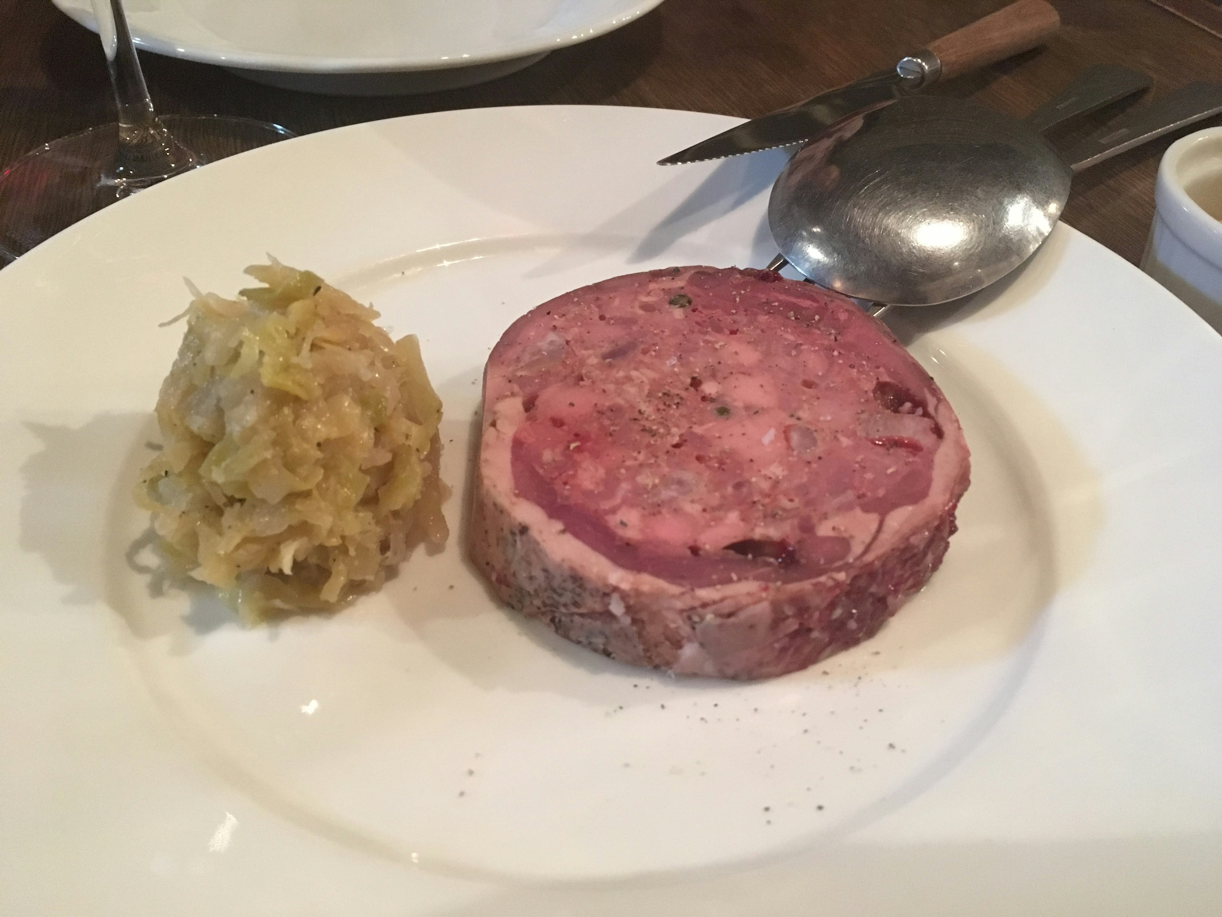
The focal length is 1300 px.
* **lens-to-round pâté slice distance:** 28 cm.
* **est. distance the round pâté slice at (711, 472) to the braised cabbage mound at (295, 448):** 9 cm.
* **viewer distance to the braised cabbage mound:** 26 cm.
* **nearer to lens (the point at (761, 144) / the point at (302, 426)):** The point at (302, 426).
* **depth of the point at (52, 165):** 38 cm.
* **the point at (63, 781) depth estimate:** 23 cm.
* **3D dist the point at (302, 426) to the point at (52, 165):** 18 cm.
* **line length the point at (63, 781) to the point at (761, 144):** 24 cm.
